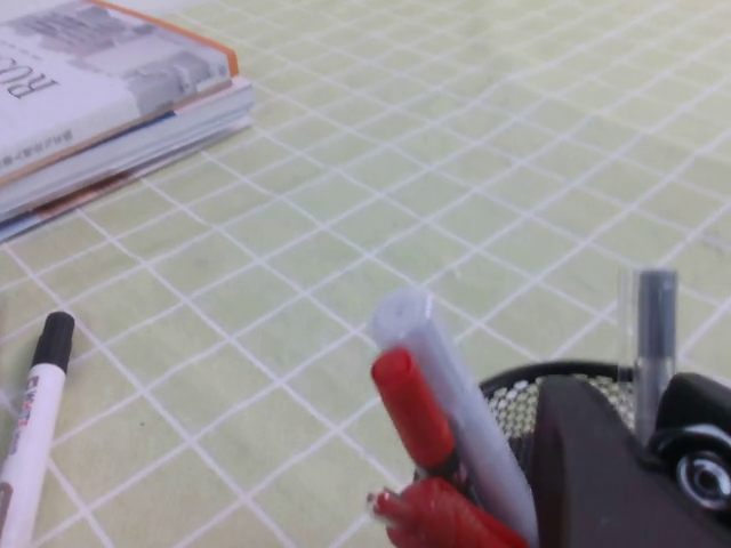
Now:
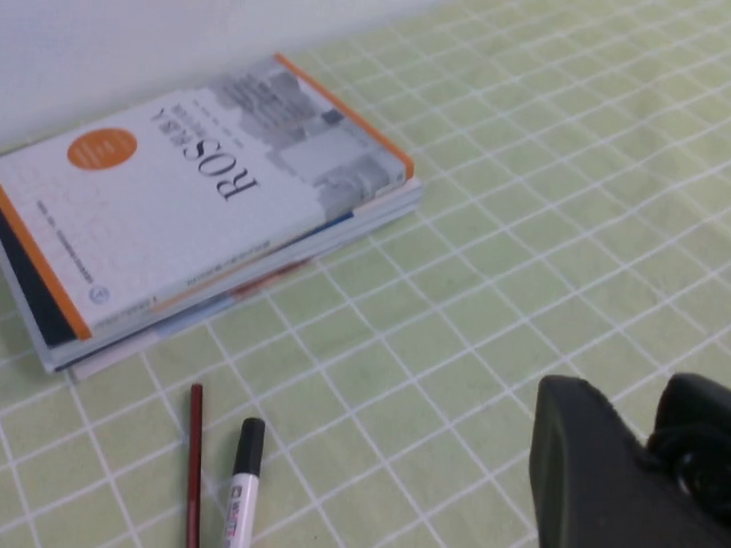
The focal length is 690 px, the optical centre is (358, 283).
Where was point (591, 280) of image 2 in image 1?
[443, 156]
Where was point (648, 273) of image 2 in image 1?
[500, 144]
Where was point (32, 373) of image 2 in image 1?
out of view
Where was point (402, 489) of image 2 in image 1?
[252, 359]
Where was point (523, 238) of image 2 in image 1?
[369, 133]
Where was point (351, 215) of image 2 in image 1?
[172, 114]
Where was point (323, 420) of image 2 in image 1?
[152, 311]
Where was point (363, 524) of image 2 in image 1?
[205, 400]
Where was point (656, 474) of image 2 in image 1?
on the gripper
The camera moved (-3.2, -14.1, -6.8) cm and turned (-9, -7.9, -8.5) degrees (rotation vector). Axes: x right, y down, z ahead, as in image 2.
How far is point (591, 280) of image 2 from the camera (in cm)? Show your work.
Match in image 1: (443, 156)
Lens distortion: small
Corrected for the turn = (443, 156) rotated by (9, 7.9, 8.5) degrees = (575, 57)
Disparity in y = 57 - 280 = -223 px
Pixels from centre = 57 - 283 = -226 px
Depth = (focal length · move down - pixels from centre · move ahead) / disparity = (690 · (-14.1) - (-226) · (-6.8)) / (-223) = (-9729 - 1536.8) / (-223) = -11265.8 / (-223) = 50.5 cm
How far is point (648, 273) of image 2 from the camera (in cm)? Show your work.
Match in image 1: (500, 144)
Lens distortion: small
Corrected for the turn = (500, 144) rotated by (9, 7.9, 8.5) degrees = (641, 51)
Disparity in y = 51 - 273 = -222 px
Pixels from centre = 51 - 283 = -232 px
Depth = (focal length · move down - pixels from centre · move ahead) / disparity = (690 · (-14.1) - (-232) · (-6.8)) / (-222) = (-9729 - 1577.6) / (-222) = -11306.6 / (-222) = 50.9 cm
